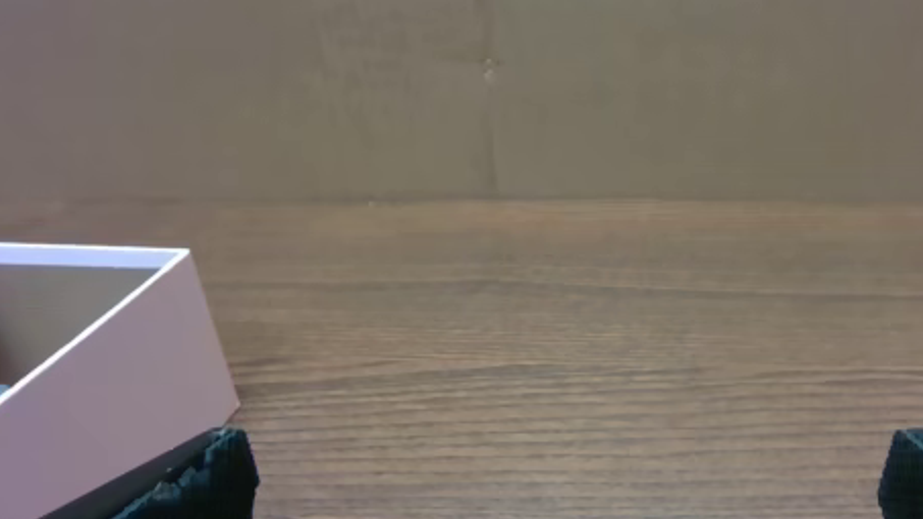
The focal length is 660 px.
In the left-right direction, the box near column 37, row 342 is displaced from the claw by 308 mm left.
The along-axis distance from the fingertips to the box works out to 247 mm.
